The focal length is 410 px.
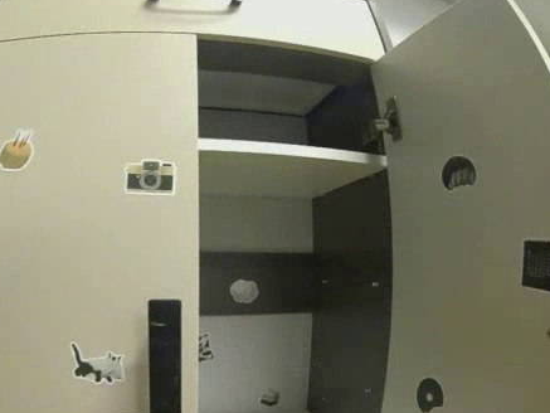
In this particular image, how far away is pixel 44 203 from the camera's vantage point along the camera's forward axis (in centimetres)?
34.4

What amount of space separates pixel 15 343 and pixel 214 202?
1.493 ft

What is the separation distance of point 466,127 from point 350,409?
47.6cm

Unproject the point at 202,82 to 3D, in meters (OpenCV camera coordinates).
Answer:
(-0.105, -0.228, 0.612)

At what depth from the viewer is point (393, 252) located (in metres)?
0.484

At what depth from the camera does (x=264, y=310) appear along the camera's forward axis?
704mm

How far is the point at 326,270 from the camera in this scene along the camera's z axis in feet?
2.261

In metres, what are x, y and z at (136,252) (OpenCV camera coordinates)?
(-0.131, 0.048, 0.365)

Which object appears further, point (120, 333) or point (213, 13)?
point (213, 13)

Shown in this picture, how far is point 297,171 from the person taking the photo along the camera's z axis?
56.0 cm

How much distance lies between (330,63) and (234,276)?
43.2cm

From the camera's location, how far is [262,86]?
64.1cm

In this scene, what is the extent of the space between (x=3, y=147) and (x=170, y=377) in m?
0.310

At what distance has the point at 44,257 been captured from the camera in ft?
1.092

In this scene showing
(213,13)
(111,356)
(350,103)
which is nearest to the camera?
(111,356)

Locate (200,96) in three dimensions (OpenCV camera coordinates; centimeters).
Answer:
(-12.0, -22.4, 68.2)

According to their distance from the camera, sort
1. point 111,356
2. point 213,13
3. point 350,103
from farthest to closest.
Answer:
point 350,103
point 213,13
point 111,356

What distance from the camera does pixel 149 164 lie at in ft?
1.274

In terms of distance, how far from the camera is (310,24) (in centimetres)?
50.8

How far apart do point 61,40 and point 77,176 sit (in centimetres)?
20.0

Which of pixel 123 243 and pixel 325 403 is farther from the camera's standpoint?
pixel 325 403

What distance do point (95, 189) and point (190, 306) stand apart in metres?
0.162
